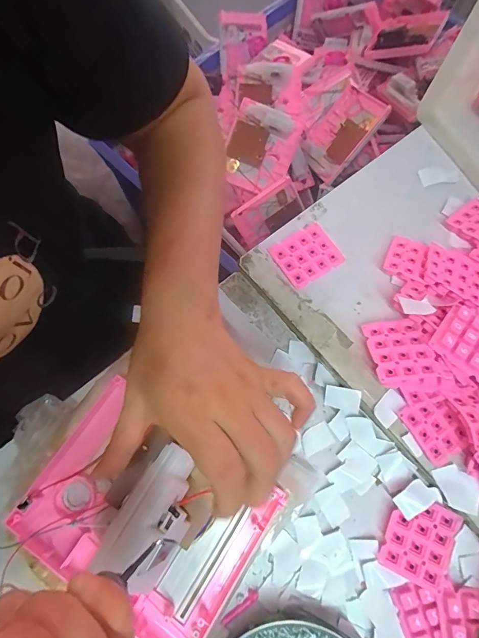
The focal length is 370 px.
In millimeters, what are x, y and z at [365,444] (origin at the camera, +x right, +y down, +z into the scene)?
(110, 109, 323)

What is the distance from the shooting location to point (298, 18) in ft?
2.939

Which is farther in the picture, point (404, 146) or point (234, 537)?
point (404, 146)

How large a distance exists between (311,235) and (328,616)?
1.059ft

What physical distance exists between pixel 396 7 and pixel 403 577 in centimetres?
110.1

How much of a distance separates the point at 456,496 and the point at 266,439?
0.633ft

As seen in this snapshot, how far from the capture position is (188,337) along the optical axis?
244mm

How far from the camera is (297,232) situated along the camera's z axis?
37.1 centimetres

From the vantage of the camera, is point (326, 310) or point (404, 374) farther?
point (326, 310)

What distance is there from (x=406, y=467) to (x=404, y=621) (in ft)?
0.360

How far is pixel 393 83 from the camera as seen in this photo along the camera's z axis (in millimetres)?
748

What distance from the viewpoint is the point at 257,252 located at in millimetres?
367

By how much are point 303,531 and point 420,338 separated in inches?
7.42

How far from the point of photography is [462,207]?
1.244 ft

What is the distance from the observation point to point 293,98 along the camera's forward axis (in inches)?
29.69

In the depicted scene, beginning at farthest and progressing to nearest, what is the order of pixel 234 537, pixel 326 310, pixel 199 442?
pixel 326 310 → pixel 234 537 → pixel 199 442

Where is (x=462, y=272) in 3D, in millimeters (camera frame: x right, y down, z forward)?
(207, -44, 343)

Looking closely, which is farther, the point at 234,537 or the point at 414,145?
the point at 414,145

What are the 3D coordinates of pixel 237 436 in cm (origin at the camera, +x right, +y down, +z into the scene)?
(-0.1, 6.7, 21.2)

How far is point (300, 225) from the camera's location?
37.8 cm

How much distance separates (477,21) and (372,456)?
1.318 feet

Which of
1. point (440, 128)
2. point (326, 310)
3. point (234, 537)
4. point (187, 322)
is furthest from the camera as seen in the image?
point (440, 128)

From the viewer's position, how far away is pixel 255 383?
0.238m
